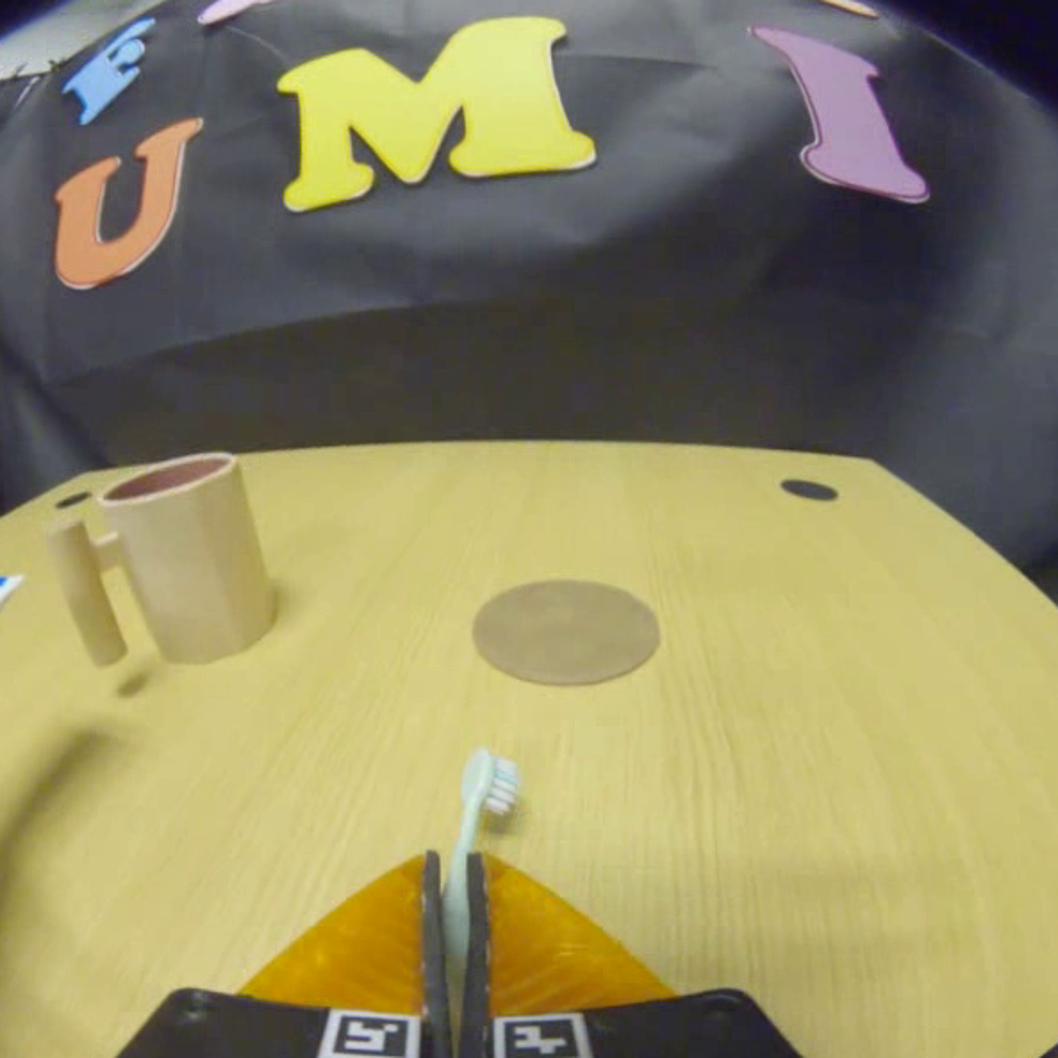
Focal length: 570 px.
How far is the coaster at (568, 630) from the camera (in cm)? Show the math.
Actual size ≈ 9.3 cm
Edge pixels: (473, 632), (659, 632)
Size in pixels = 659 - 473 = 186 px
Distance = focal length · actual size / size in pixels = 570 · 9.3 / 186 = 28.5 cm
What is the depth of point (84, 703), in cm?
25.0
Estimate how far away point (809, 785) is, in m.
0.18
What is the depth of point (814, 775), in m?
0.18
